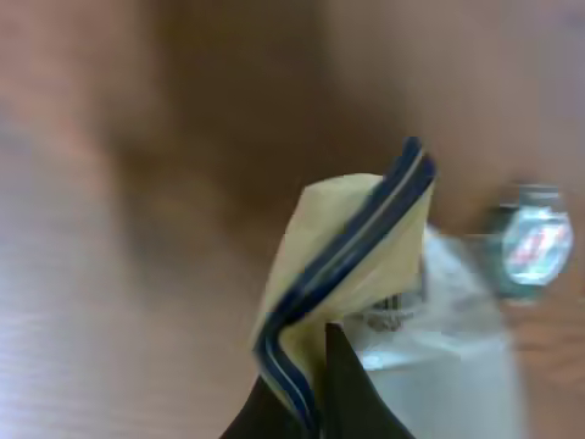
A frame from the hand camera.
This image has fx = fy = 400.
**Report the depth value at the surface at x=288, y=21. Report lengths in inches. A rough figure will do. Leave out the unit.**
8

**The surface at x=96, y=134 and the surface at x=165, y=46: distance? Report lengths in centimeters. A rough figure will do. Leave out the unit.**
5

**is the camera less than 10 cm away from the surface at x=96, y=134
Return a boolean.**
false

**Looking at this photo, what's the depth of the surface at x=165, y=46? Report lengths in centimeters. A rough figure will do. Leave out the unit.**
16

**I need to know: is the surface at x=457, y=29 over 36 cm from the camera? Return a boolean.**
false

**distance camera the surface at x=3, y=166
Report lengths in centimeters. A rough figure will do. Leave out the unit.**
14

